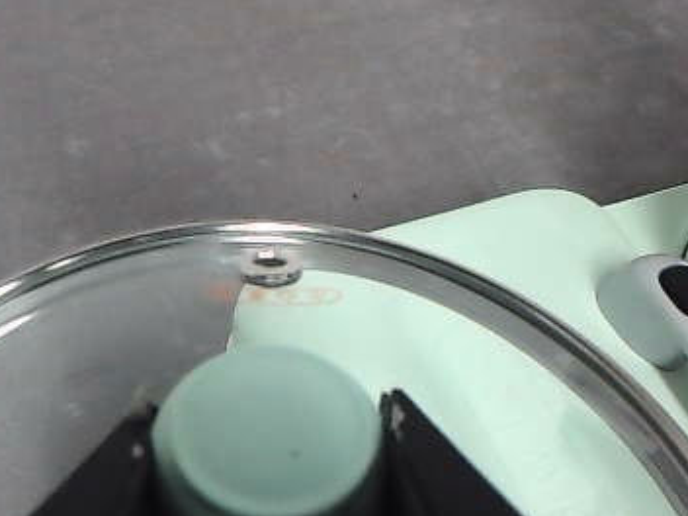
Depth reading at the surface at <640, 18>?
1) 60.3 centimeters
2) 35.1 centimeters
1
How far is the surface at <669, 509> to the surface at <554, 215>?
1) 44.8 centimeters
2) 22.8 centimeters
2
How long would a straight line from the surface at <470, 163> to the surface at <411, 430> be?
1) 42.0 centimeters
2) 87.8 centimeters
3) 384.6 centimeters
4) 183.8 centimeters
1
